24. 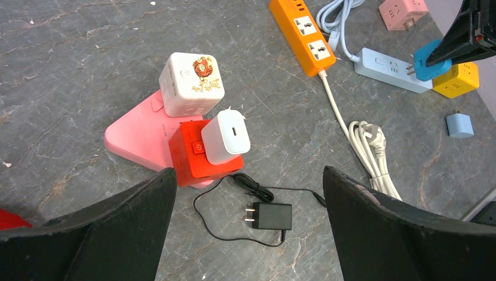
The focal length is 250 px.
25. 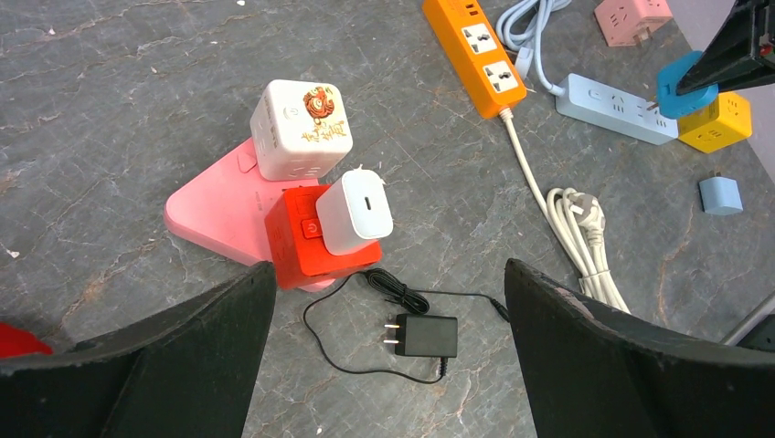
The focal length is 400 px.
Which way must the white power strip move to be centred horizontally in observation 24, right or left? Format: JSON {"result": "left"}
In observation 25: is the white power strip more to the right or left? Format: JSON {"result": "right"}
